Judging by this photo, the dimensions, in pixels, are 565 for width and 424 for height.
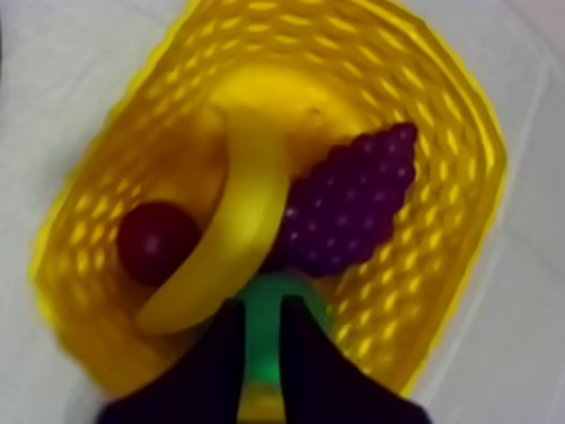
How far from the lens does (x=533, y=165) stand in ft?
1.10

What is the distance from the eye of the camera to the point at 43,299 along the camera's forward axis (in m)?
0.14

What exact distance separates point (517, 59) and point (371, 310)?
0.27 metres

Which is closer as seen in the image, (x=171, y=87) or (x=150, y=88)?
(x=150, y=88)

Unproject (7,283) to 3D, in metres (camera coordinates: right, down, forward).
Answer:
(-0.171, 0.044, 0.232)

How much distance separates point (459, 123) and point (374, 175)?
0.188 feet

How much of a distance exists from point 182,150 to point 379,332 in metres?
0.15

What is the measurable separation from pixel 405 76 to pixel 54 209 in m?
0.19

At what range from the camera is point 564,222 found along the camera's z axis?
34.6 centimetres

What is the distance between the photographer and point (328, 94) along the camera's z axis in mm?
281

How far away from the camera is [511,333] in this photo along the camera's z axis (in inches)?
12.86

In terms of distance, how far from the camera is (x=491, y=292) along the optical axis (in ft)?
1.05

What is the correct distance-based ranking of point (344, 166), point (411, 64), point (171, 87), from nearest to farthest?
point (171, 87)
point (411, 64)
point (344, 166)

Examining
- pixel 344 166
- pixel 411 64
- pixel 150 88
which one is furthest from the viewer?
pixel 344 166

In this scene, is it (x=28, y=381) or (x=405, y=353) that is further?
(x=28, y=381)

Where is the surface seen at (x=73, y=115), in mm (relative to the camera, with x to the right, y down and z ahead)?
(-129, -60, 245)

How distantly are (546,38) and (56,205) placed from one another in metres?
0.43

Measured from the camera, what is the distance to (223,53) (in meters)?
0.23

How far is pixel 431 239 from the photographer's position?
236mm

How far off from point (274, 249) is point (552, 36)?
0.35 meters

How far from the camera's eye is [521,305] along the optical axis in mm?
330

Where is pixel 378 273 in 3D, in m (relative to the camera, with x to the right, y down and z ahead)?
(0.057, 0.036, 0.255)

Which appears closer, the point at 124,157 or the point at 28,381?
the point at 124,157
